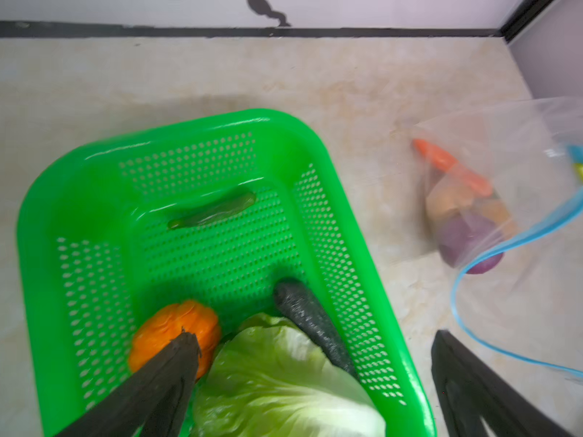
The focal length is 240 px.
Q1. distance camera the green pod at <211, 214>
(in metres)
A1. Looks like 0.309 metres.

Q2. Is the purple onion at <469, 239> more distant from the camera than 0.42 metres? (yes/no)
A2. No

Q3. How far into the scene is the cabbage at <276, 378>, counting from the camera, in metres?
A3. Roughly 0.228 metres from the viewpoint.

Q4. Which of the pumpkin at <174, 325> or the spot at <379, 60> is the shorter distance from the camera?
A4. It's the pumpkin at <174, 325>.

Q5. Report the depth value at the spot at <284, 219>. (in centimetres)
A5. I'd estimate 33.4 centimetres.

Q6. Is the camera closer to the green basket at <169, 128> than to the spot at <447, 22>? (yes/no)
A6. Yes

